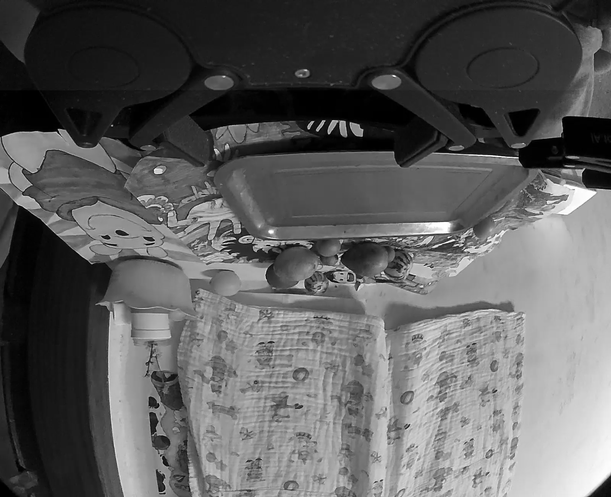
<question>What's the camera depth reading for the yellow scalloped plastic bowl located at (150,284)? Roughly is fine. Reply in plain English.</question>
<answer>Along the camera's viewing axis, the yellow scalloped plastic bowl located at (150,284) is 45 cm out.</answer>
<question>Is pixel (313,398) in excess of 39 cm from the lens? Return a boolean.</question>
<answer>True</answer>
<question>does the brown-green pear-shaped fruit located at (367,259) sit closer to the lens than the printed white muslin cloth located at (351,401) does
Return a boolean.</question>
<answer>True</answer>
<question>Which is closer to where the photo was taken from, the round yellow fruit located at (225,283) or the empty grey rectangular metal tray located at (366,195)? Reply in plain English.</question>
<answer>The round yellow fruit located at (225,283) and the empty grey rectangular metal tray located at (366,195) differ in depth, and the closer of them is the empty grey rectangular metal tray.</answer>
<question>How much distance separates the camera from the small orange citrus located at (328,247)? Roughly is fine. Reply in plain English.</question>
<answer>In camera coordinates, the small orange citrus located at (328,247) has a depth of 40 cm.</answer>
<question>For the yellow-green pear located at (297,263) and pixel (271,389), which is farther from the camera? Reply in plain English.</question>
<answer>Checking the yellow-green pear located at (297,263) against pixel (271,389), the farther from the camera turns out to be pixel (271,389).</answer>
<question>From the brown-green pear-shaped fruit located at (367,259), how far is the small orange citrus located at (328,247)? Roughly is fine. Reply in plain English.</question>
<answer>The distance of the brown-green pear-shaped fruit located at (367,259) from the small orange citrus located at (328,247) is about 7 cm.</answer>
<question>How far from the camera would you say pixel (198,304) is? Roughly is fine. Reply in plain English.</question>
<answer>Pixel (198,304) lies at roughly 60 cm from the camera.</answer>
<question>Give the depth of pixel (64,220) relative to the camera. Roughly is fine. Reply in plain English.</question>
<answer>The z-distance from the camera to pixel (64,220) is 32 cm.</answer>
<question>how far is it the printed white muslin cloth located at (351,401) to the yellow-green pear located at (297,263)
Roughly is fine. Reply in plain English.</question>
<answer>The real-world distance between the printed white muslin cloth located at (351,401) and the yellow-green pear located at (297,263) is approximately 37 cm.</answer>
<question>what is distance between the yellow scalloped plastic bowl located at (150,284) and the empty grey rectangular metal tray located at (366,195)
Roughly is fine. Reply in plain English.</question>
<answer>The real-world distance between the yellow scalloped plastic bowl located at (150,284) and the empty grey rectangular metal tray located at (366,195) is approximately 40 cm.</answer>
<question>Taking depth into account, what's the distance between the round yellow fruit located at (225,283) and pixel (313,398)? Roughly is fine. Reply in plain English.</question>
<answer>The actual distance between the round yellow fruit located at (225,283) and pixel (313,398) is close to 32 cm.</answer>
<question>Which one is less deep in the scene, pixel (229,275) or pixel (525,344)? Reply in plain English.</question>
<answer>Between pixel (229,275) and pixel (525,344), the one more in the foreground is pixel (229,275).</answer>
